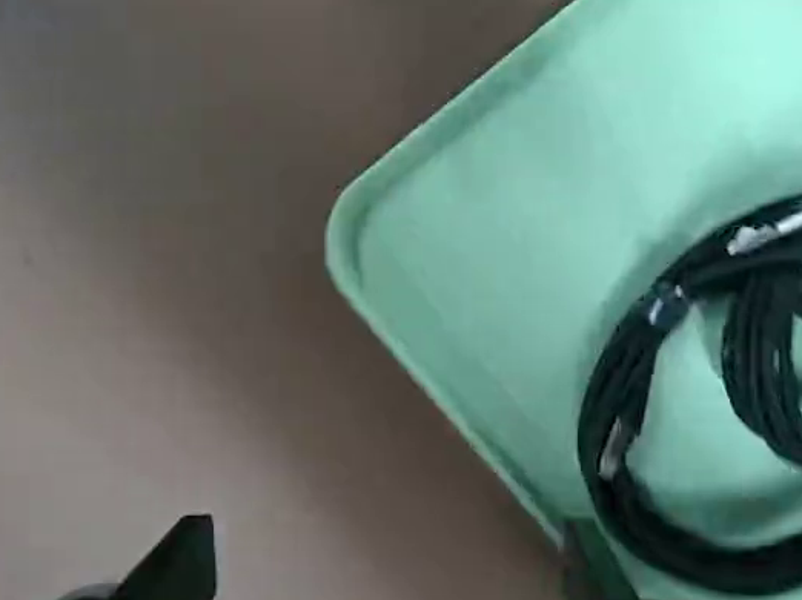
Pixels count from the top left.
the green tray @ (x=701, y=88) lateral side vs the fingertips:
right
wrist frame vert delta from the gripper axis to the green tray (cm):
up: 14.9
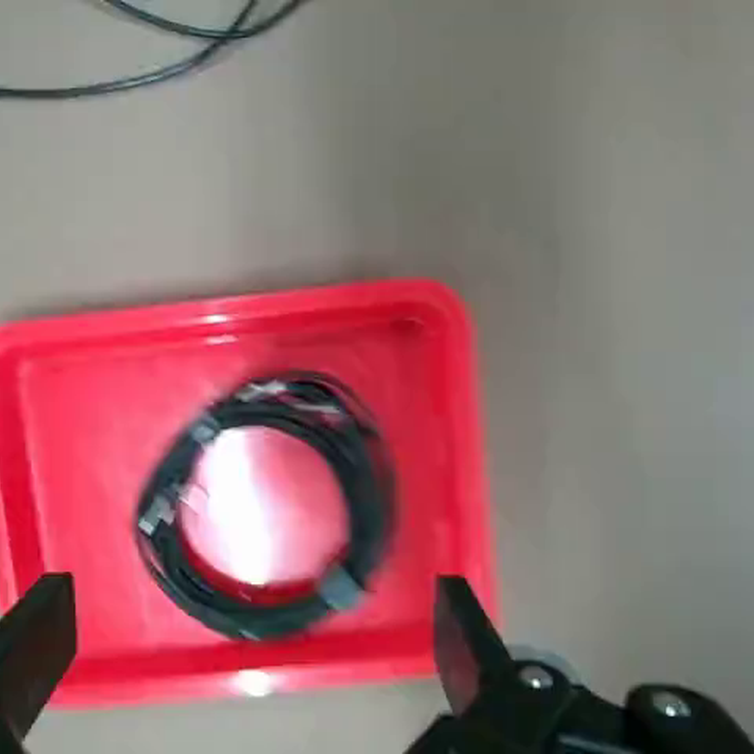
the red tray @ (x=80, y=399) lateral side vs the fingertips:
left
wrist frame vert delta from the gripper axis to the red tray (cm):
up: 0.7
